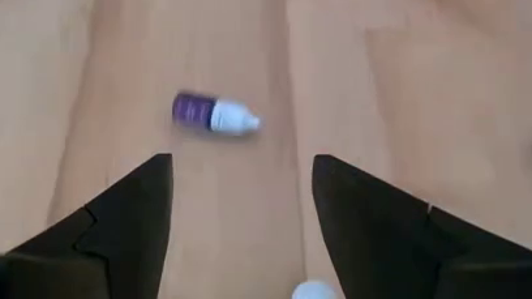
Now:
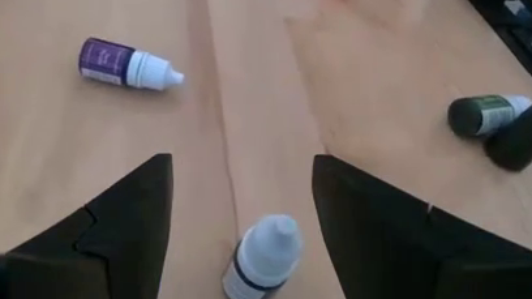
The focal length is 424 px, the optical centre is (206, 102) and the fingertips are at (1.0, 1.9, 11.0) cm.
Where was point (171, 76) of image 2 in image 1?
[248, 122]
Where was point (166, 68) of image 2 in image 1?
[243, 115]
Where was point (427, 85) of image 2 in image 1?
[527, 105]
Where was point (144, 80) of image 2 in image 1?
[225, 129]
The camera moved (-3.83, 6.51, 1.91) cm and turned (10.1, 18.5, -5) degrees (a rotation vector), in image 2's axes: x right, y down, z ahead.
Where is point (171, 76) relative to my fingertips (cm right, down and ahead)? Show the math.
Match in image 1: (248, 122)
Lens distortion: small
Without the rotation = (248, 122) rotated by (-10.1, -18.5, 5) degrees = (103, 198)
Disparity in y = 198 − 76 = 122 px
Pixels from centre = 198 − 102 = 96 px
Depth = (focal length × move down − pixels from centre × move ahead) / disparity = (424 × 6.51 − 96 × 1.91) / 122 = (2760.24 − 183.36) / 122 = 2576.88 / 122 = 21.1 cm
Right of the camera = (x − centre x) × depth / focal length = (171 − 206) × 21.1 / 424 = -1.7 cm
Down from the camera = (y − centre y) × depth / focal length = (76 − 102) × 21.1 / 424 = -1.3 cm
From the fingertips = (right, down, depth) − fingertips = (-1.7, -1.3, 21.1) − (1.0, 1.9, 11.0) = (-2.7, -3.2, 10.1) cm
Between the fingers? no
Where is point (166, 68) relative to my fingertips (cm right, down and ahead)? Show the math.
Match in image 1: (243, 115)
Lens distortion: small
Without the rotation = (243, 115) rotated by (-10.1, -18.5, 5) degrees = (98, 190)
Disparity in y = 190 − 68 = 122 px
Pixels from centre = 190 − 102 = 88 px
Depth = (focal length × move down − pixels from centre × move ahead) / disparity = (424 × 6.51 − 88 × 1.91) / 122 = (2760.24 − 168.08) / 122 = 2592.16 / 122 = 21.2 cm
Right of the camera = (x − centre x) × depth / focal length = (166 − 206) × 21.2 / 424 = -2.0 cm
Down from the camera = (y − centre y) × depth / focal length = (68 − 102) × 21.2 / 424 = -1.7 cm
From the fingertips = (right, down, depth) − fingertips = (-2.0, -1.7, 21.2) − (1.0, 1.9, 11.0) = (-3.0, -3.6, 10.2) cm
Between the fingers? no
